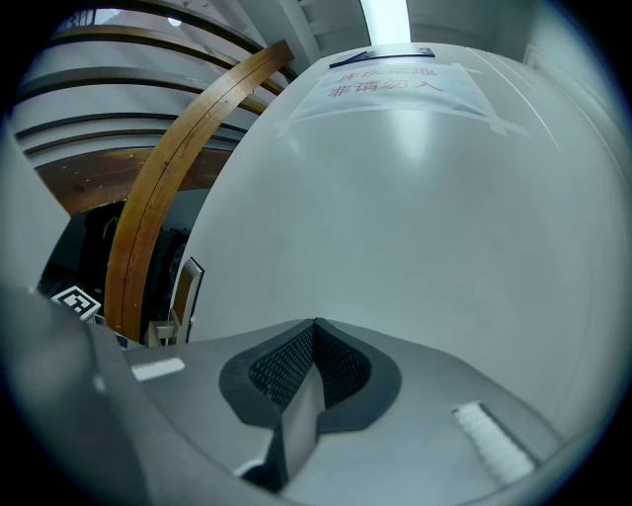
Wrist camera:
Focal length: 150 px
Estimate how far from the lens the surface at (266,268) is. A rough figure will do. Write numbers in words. thirteen centimetres
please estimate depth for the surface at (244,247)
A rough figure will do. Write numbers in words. fifteen centimetres
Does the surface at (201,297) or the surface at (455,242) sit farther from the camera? the surface at (201,297)
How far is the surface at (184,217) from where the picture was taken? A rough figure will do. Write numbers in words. one hundred eighty-nine centimetres
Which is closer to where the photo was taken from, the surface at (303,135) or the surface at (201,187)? the surface at (303,135)
